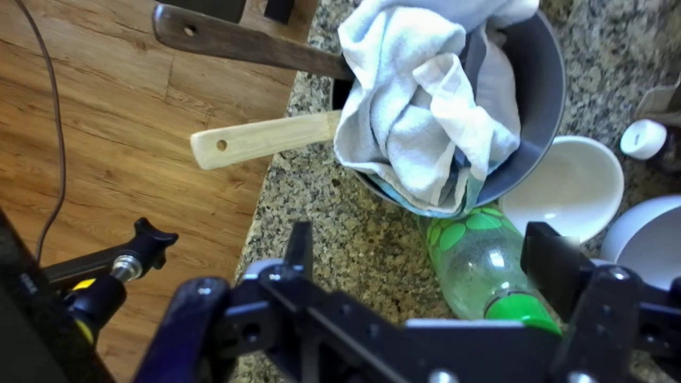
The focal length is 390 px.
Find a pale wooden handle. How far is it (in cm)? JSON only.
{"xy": [227, 145], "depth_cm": 26.7}
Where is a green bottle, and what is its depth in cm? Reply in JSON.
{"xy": [474, 243], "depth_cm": 31.3}
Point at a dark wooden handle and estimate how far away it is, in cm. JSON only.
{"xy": [192, 32], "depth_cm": 23.9}
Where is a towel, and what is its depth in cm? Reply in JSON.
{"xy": [415, 118], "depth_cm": 31.5}
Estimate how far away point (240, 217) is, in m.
1.495
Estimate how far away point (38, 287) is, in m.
0.186
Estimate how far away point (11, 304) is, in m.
0.169
